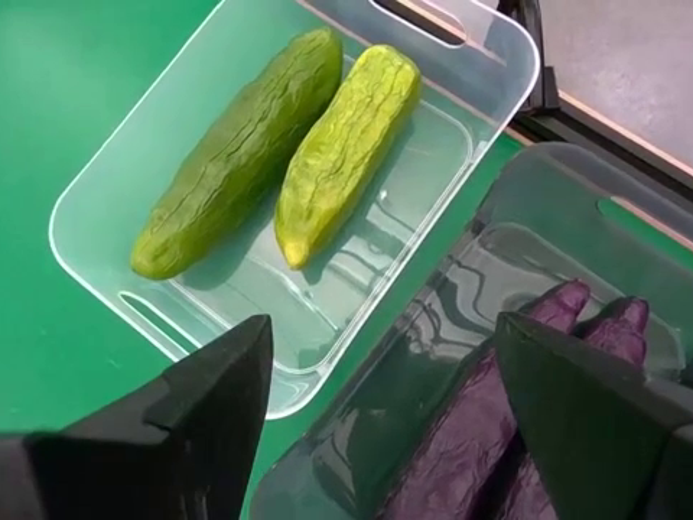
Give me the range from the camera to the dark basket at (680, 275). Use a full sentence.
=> The camera depth at the dark basket at (680, 275) is 203 mm.
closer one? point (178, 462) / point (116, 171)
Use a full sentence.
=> From the camera's viewpoint, the closer of point (178, 462) and point (116, 171) is point (178, 462).
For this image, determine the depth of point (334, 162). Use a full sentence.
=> From where the picture was taken, point (334, 162) is about 228 mm away.
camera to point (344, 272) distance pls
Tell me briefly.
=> Point (344, 272) appears at a camera distance of 267 mm.
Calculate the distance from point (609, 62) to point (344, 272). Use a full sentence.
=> Measured in 3D, the distance from point (609, 62) to point (344, 272) is 1123 mm.
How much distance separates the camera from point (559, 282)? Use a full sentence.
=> Relative to the camera, point (559, 282) sits at a depth of 252 mm.
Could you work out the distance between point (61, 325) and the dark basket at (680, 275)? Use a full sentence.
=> The estimated distance from the dark basket at (680, 275) to point (61, 325) is 322 mm.
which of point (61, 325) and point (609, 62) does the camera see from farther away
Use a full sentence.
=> Comparing point (609, 62) and point (61, 325), the more distant object is point (609, 62).
